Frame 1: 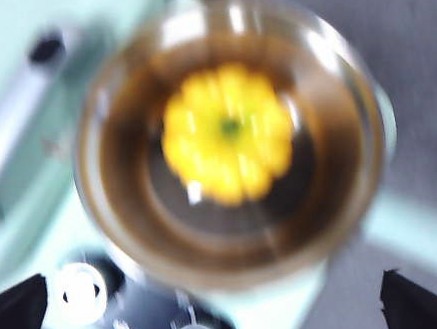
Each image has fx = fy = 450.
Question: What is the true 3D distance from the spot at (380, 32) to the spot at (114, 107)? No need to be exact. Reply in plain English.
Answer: Just about 24 cm.

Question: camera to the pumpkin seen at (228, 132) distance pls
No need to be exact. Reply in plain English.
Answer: The pumpkin seen at (228, 132) sits about 26 cm away.

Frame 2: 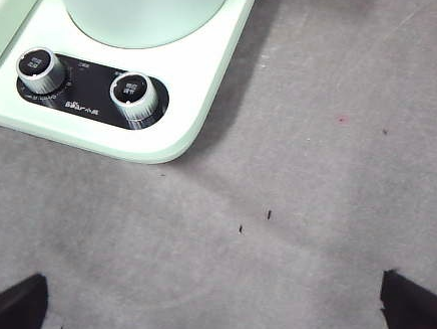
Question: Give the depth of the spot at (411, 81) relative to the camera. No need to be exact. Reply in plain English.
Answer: The spot at (411, 81) sits about 41 cm away.

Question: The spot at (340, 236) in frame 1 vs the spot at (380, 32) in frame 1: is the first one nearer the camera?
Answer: Yep.

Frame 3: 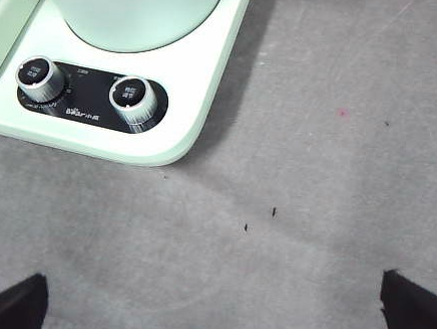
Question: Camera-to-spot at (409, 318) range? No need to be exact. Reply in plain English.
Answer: Close to 10 cm.

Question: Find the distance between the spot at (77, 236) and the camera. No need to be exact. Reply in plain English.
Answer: Its depth is about 38 cm.

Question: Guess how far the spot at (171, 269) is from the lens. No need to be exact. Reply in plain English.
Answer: Somewhere near 36 cm.

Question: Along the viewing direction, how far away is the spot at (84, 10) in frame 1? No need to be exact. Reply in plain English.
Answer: The camera is 27 cm from the spot at (84, 10) in frame 1.

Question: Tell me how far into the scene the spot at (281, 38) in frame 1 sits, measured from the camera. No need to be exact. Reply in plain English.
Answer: 23 cm.

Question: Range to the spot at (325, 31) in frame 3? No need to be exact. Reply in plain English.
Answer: Maybe 44 cm.

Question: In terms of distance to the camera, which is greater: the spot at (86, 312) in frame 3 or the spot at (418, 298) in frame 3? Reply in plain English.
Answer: Looks like the spot at (86, 312) in frame 3.

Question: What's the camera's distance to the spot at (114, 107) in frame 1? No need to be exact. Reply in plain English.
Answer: Depth: 24 cm.

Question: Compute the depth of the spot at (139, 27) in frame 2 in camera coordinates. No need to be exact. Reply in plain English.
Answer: The spot at (139, 27) in frame 2 sits about 37 cm away.

